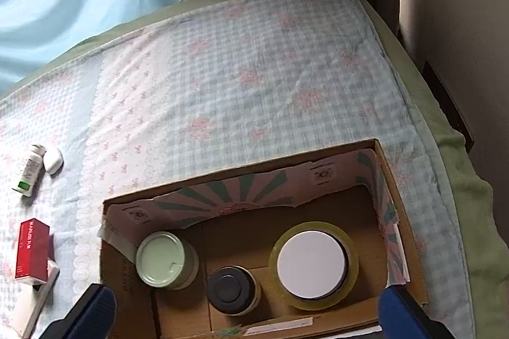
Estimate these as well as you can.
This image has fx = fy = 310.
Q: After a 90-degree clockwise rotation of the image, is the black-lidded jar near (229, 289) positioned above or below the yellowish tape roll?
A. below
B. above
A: B.
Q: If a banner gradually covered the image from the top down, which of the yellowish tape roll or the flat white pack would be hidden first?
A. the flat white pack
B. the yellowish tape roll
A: B.
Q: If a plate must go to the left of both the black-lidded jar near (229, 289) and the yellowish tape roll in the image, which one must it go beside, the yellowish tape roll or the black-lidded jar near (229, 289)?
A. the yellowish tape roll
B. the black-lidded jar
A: B.
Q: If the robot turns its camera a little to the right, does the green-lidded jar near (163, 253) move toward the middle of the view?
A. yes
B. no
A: B.
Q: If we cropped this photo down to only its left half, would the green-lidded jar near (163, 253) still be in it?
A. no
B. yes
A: B.
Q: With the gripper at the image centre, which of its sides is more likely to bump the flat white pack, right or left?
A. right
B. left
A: B.
